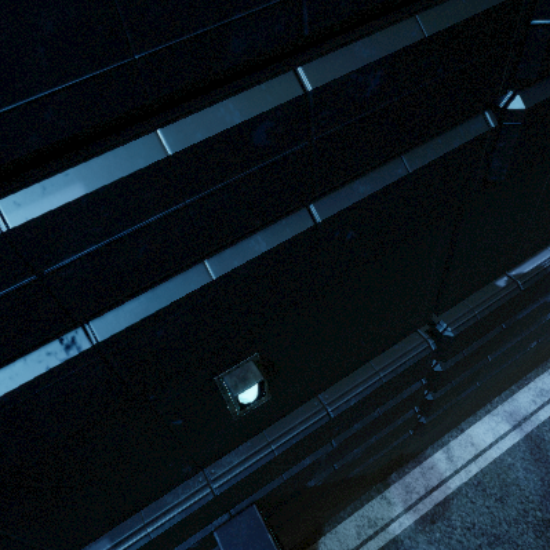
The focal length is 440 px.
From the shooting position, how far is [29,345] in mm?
2183

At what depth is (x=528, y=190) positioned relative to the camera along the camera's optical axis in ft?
15.5

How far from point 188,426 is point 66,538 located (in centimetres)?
157

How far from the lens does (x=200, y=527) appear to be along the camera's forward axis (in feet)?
17.4

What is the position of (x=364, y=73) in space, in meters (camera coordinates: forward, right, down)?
(2.20, 0.45, -1.04)

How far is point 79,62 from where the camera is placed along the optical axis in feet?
4.74

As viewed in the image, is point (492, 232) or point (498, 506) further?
point (498, 506)

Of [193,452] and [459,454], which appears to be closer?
[193,452]

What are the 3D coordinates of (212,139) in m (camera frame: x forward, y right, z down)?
(1.97, -0.29, -0.63)

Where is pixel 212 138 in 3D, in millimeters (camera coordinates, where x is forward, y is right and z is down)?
(1962, -290, -634)

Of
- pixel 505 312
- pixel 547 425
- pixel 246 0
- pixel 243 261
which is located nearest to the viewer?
pixel 246 0

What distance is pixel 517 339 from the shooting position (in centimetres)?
770

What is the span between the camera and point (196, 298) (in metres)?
2.65

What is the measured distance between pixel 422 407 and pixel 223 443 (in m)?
4.03

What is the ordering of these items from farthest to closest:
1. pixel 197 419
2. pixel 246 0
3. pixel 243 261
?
pixel 197 419
pixel 243 261
pixel 246 0

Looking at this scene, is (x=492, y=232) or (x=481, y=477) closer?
(x=492, y=232)

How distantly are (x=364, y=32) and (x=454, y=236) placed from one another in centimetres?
285

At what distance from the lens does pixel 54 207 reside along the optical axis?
1.76 m

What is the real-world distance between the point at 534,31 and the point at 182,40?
246cm

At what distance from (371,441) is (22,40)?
22.5ft

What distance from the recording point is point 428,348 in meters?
5.66

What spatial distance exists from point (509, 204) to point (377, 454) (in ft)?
15.1

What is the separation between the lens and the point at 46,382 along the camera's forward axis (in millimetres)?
2424
